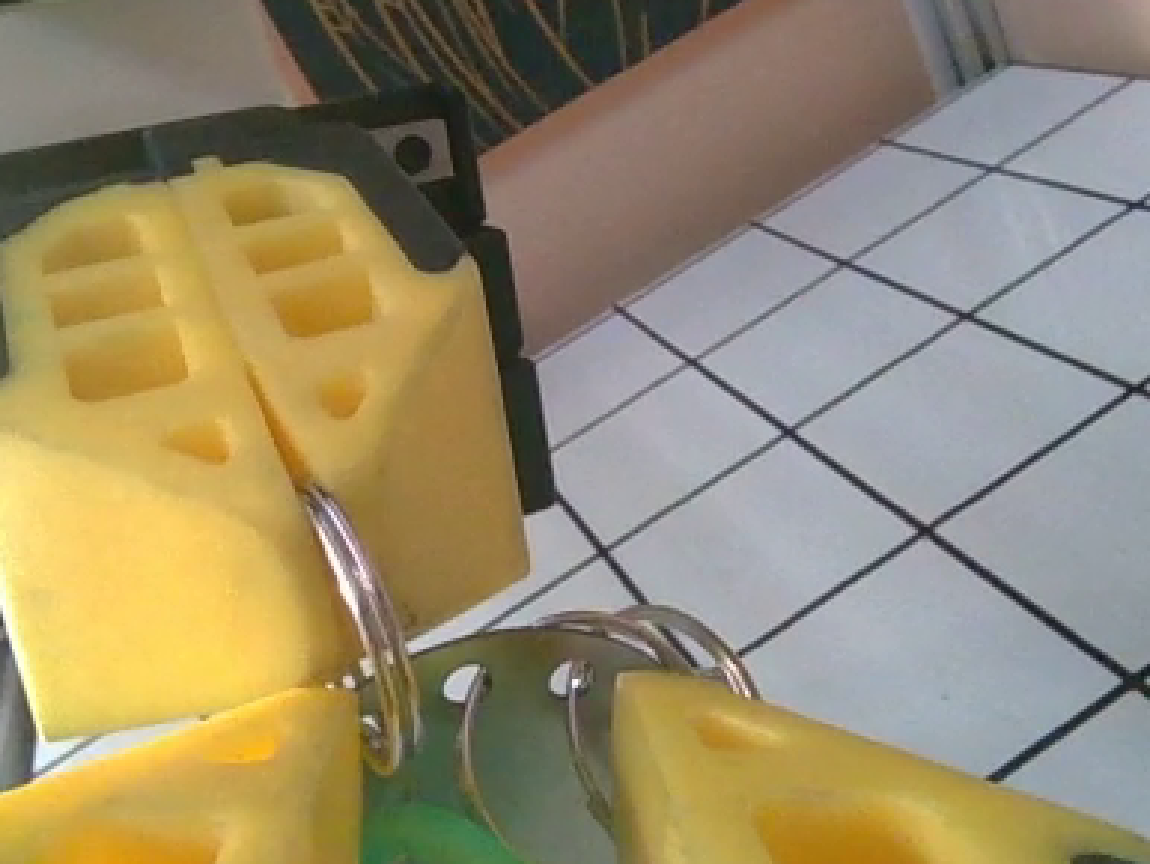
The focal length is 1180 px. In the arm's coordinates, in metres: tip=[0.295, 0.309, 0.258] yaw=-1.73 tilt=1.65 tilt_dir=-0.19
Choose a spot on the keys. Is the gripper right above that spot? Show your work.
Keys: pixel (543, 758)
Spot straight below the gripper: (490, 741)
Offset right in the image ≈ -0.001 m
Offset up in the image ≈ 0.010 m
Image right, in the arm's axes = (cos(yaw), sin(yaw)) = (cos(-1.73), sin(-1.73)) = (-0.159, -0.987)
Image up, in the arm's axes = (-sin(yaw), cos(yaw)) = (0.987, -0.159)
Move = offset right * image right + offset up * image up = -0.001 * (-0.159, -0.987) + 0.010 * (0.987, -0.159) = (0.010, -0.001) m
Goal = tip + move = (0.295, 0.309) + (0.010, -0.001) = (0.305, 0.308) m
Length of the move = sqrt(0.010^2 + (-0.001)^2) = 0.010 m
Lined up (within 0.02 m)? 0.010 < 0.02, so yes
